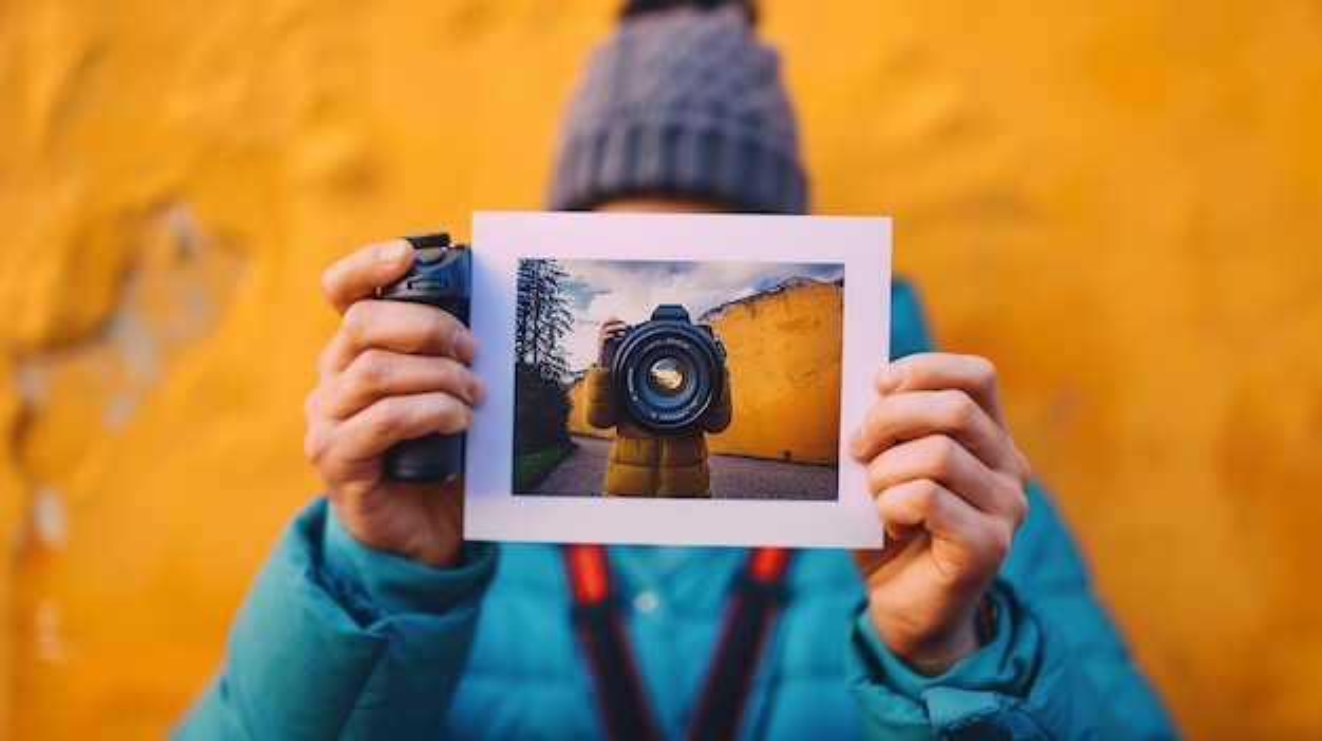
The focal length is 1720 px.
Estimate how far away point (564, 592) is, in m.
0.78
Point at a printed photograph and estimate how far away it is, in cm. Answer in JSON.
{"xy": [676, 381], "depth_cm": 64.8}
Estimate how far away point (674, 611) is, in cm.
78.2
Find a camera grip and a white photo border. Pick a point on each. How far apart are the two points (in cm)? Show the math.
Camera grip: at (450, 296), depth ≈ 63.3 cm
White photo border: at (668, 245), depth ≈ 64.4 cm
Difference in the image plane ≈ 8.2 cm
Depth difference = 64.4 - 63.3 = 1.1 cm
Straight-line distance = sqrt(difference in the image plane^2 + depth difference^2) = sqrt(8.2^2 + 1.1^2) = 8.3 cm
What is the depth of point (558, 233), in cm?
64.3
